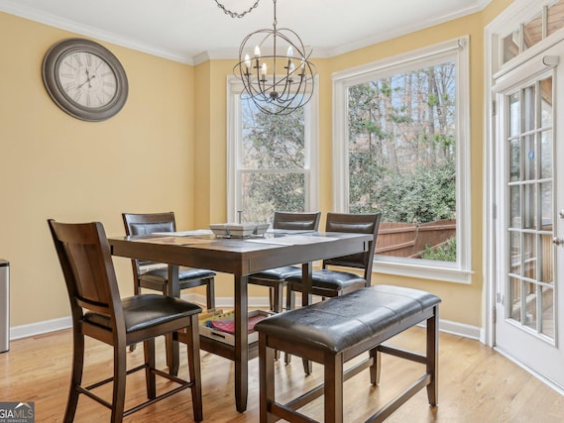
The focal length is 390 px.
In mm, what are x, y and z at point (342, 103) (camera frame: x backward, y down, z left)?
(-3969, -1095, -615)

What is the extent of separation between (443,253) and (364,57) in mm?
1991

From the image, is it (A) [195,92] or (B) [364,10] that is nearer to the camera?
(B) [364,10]

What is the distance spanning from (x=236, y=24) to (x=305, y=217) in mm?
1858

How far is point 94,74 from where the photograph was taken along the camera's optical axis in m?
3.62

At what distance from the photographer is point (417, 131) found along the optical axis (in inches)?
139

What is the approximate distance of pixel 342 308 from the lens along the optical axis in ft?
5.94

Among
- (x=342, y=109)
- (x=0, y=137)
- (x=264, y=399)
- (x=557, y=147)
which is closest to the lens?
(x=264, y=399)

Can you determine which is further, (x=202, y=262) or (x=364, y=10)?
(x=364, y=10)

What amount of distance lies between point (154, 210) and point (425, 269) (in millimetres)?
2718

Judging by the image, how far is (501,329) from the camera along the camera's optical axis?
2.84 meters

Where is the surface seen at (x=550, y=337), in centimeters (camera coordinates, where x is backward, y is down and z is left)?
(-234, 76, -162)

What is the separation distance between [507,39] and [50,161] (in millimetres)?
3763

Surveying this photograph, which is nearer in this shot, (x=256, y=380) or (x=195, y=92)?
(x=256, y=380)

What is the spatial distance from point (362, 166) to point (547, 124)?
1.73 metres

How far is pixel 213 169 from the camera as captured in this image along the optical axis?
424 cm

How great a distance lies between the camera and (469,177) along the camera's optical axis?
10.4ft

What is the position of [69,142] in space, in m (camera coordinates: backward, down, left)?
(-3.49, -0.61, 1.87)

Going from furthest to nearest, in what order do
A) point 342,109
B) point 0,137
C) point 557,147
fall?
point 342,109
point 0,137
point 557,147

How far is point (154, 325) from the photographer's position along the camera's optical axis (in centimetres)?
178

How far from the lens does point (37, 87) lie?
3.30m

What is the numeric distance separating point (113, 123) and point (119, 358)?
2741 millimetres

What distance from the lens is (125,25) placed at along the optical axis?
3.55 m
